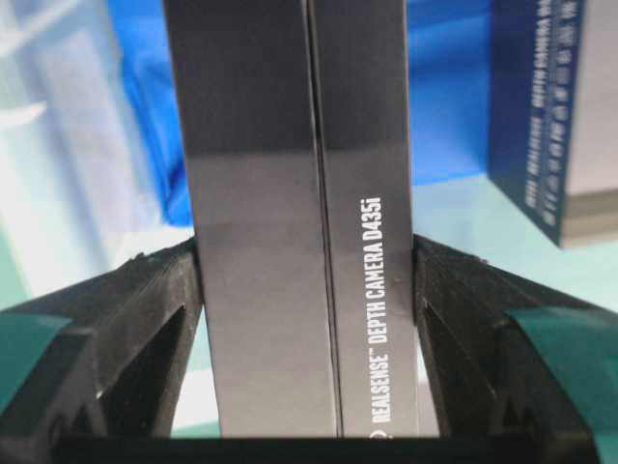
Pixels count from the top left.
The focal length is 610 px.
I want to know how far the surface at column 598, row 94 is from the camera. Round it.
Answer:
It's about 25 cm away.
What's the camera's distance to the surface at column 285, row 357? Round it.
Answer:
Looks like 15 cm.
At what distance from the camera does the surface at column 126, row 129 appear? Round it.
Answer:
Roughly 28 cm.
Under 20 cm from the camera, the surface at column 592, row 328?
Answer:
Yes.
